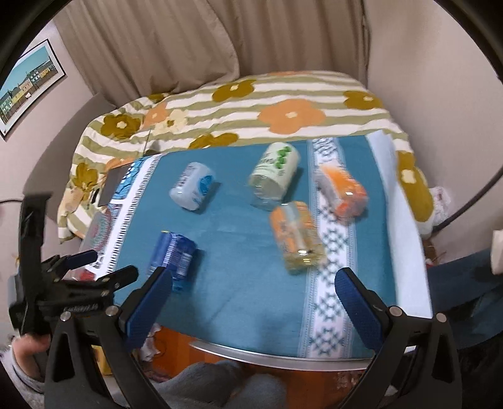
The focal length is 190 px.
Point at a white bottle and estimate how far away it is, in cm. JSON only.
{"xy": [191, 188], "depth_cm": 32.4}
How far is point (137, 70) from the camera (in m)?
1.008
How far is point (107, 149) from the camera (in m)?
0.917
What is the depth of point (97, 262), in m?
0.356
